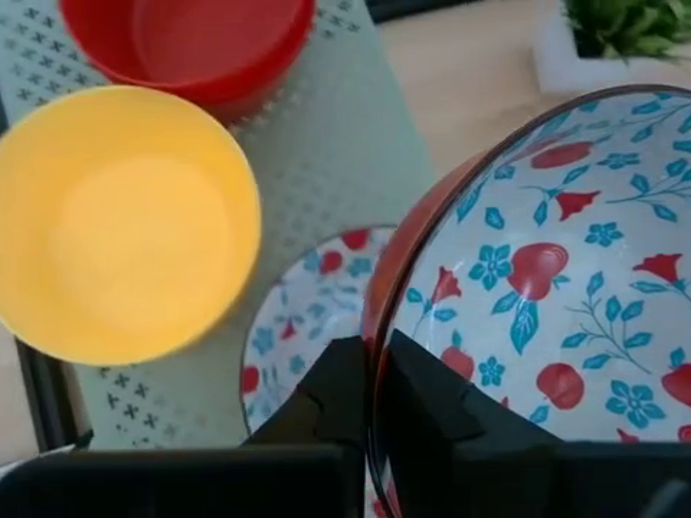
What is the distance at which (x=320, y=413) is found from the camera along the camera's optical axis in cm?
6.6

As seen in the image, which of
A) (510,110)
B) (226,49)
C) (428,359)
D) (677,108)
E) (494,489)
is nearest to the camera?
(494,489)

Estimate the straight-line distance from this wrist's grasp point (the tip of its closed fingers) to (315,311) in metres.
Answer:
0.092

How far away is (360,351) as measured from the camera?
3.61 inches

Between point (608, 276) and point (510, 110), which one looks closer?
point (608, 276)

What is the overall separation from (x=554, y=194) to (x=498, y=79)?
0.343 m

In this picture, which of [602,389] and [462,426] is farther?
[602,389]

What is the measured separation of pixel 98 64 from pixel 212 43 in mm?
80

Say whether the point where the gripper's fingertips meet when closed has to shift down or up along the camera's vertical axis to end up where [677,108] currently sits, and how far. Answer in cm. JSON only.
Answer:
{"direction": "up", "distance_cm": 5.8}

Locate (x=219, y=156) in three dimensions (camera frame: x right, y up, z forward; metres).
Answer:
(-0.055, 0.045, 0.201)

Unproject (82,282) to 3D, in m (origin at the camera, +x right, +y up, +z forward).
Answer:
(-0.116, -0.011, 0.199)

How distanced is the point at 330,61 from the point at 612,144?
185 mm

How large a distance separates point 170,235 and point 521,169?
0.497 feet

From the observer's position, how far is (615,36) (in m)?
0.350

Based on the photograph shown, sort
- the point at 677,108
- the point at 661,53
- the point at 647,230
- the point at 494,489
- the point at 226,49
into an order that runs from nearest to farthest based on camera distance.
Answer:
1. the point at 494,489
2. the point at 677,108
3. the point at 647,230
4. the point at 226,49
5. the point at 661,53

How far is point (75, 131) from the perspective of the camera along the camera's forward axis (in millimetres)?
195

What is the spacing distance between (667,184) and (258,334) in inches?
5.74

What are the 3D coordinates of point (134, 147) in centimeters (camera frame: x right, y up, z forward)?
(-9.5, 5.0, 20.4)

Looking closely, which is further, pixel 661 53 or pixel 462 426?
pixel 661 53

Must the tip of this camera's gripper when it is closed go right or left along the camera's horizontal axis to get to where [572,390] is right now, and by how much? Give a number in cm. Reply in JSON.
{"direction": "right", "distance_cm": 6.9}

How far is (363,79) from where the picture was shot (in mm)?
275

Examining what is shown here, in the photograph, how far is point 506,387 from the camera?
150 mm

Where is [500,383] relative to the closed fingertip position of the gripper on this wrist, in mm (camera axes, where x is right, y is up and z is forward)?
(45, -19, 40)

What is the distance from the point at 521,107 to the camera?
439mm

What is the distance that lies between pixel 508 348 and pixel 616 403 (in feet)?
0.128

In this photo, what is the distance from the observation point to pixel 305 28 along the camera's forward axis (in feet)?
0.733

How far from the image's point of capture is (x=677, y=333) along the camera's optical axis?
15.1cm
